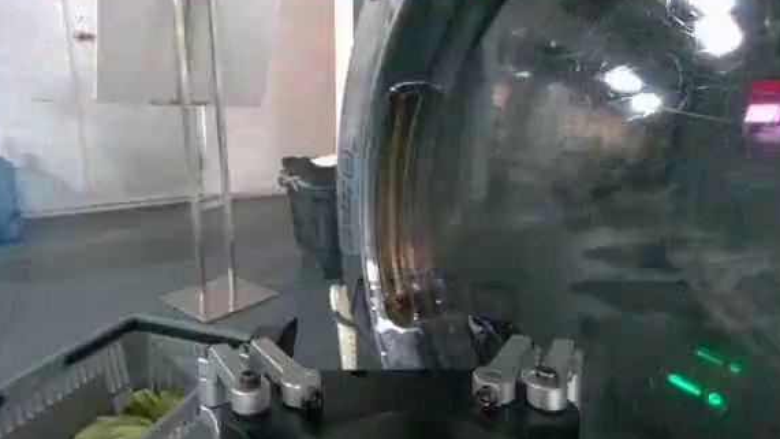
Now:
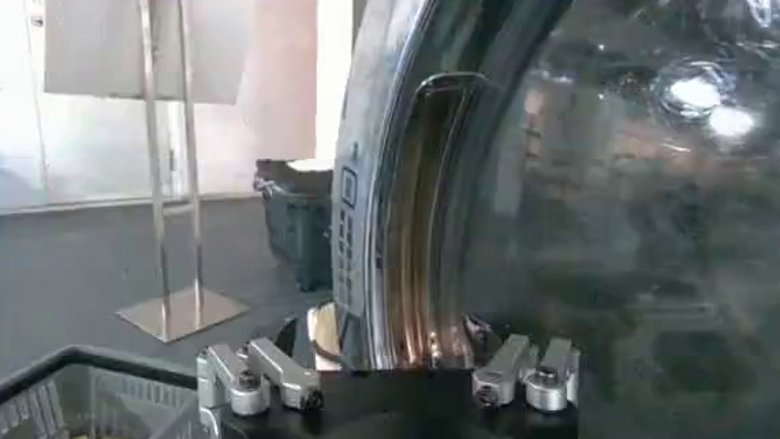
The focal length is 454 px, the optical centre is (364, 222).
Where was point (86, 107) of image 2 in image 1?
[124, 114]
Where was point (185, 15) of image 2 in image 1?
[214, 28]
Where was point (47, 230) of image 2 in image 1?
[93, 228]
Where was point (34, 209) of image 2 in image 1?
[80, 210]
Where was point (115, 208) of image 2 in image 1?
[152, 207]
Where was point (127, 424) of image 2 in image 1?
[180, 380]
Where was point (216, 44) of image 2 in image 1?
[243, 52]
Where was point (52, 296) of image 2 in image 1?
[103, 285]
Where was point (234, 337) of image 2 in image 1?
[264, 318]
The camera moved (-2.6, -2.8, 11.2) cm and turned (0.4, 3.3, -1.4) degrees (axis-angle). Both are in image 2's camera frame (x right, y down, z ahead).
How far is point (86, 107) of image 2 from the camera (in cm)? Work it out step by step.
Same point in image 1: (124, 114)
Lens distortion: small
Corrected for the turn = (124, 114) rotated by (-0.4, -3.3, 1.4) degrees = (93, 108)
Parallax in x = 93 - 86 = 7 px, too small to triangulate
Estimated depth ~ 258.6 cm
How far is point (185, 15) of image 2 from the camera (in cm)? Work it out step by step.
Same point in image 1: (214, 28)
Lens distortion: small
Corrected for the turn = (214, 28) rotated by (-0.4, -3.3, 1.4) degrees = (190, 24)
Parallax in y = 24 - 15 = 9 px, too small to triangulate
Estimated depth ~ 120.6 cm
